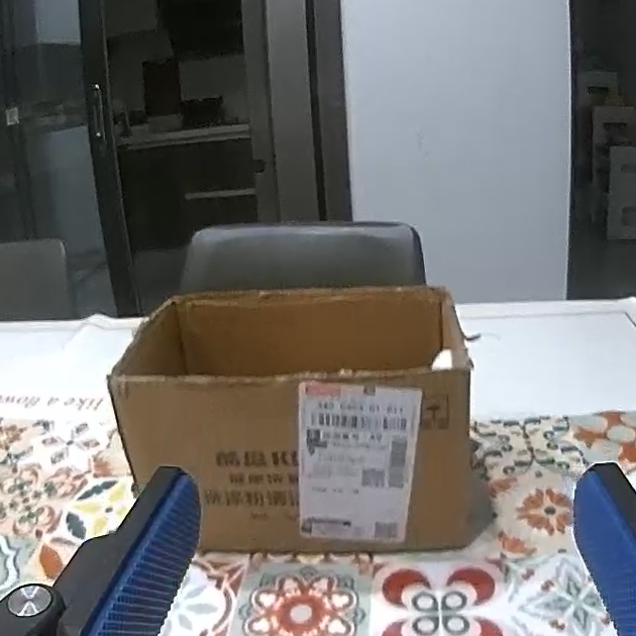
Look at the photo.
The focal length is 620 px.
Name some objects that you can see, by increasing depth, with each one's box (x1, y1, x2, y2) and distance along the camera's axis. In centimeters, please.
1. brown cardboard box: [109, 288, 472, 552], 36.4 cm
2. gray chair: [180, 222, 426, 293], 89.1 cm

